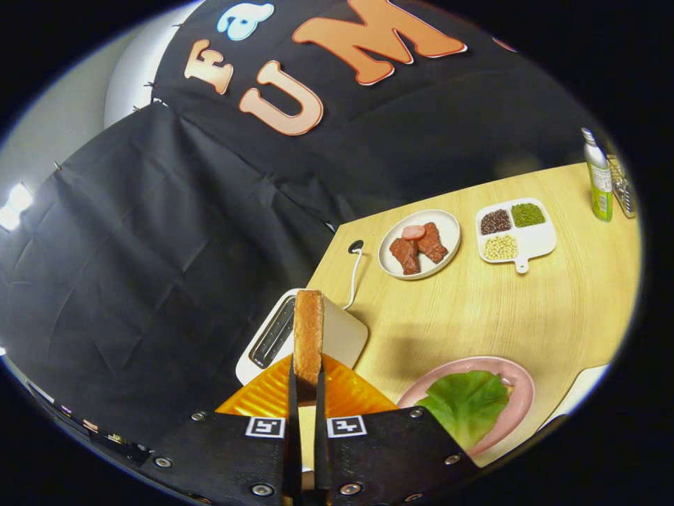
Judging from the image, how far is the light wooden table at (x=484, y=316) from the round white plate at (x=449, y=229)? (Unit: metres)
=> Best guess: 0.244 metres.
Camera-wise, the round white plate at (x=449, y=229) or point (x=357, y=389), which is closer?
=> The nearer one is point (x=357, y=389).
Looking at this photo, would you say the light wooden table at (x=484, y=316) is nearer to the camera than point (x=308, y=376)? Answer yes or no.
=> no
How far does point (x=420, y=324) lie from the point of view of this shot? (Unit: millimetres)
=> The depth is 361 millimetres.
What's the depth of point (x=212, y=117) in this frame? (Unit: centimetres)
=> I'd estimate 77.2 centimetres.
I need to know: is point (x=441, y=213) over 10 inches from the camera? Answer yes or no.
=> yes
